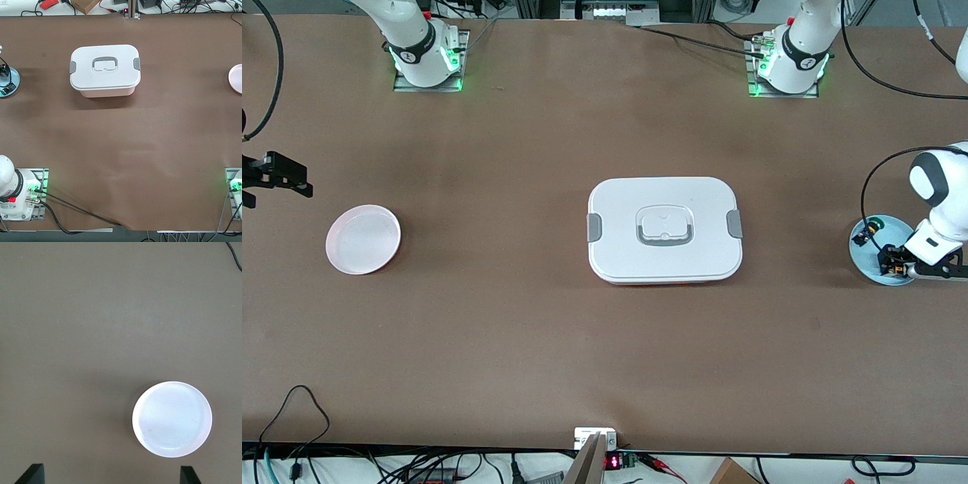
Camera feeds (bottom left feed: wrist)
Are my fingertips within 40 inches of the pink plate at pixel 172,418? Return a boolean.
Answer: true
